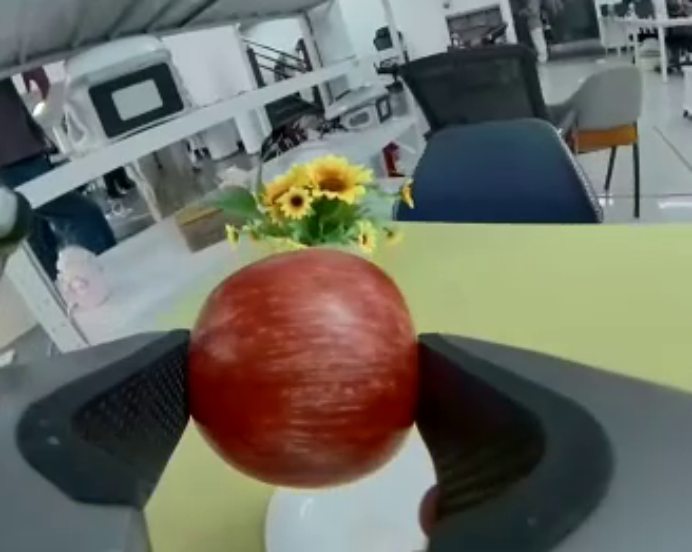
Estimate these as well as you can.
[request] What's the distance to the apple seen at x=302, y=367 from the camera position? Report lengths in m.
[reply] 0.078m
[request] Which lies at a shorter distance from the camera: the spot at pixel x=507, y=323 or the blue chair seen at x=492, y=169?
[reply] the spot at pixel x=507, y=323
[request] Is the spot at pixel x=47, y=342 out past 0.5m from the camera? Reply YES or NO.
[reply] YES
[request] As seen in the photo, which lies farther from the camera: the spot at pixel x=148, y=363 or the spot at pixel x=433, y=38?
[reply] the spot at pixel x=433, y=38
[request] How far off is the apple seen at x=302, y=367 from the spot at pixel x=347, y=85? Report lengths in m.
[reply] 2.133m
